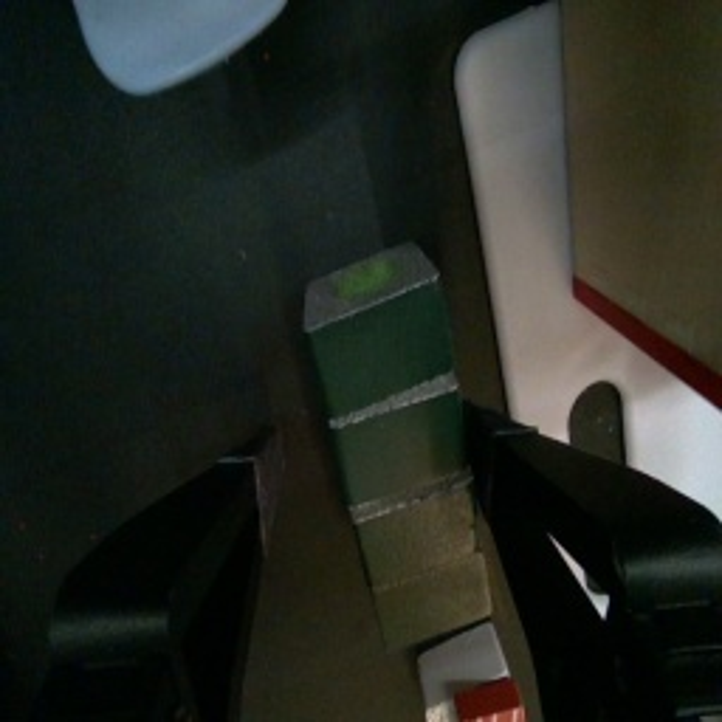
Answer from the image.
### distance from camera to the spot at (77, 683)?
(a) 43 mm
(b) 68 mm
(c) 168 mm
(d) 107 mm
b

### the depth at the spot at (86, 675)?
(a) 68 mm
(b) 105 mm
a

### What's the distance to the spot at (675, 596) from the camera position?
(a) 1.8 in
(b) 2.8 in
b

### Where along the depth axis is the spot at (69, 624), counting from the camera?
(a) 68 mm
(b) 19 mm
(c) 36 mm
a

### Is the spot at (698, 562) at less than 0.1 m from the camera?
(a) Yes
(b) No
a

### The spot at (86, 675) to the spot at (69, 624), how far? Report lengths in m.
0.006 m.

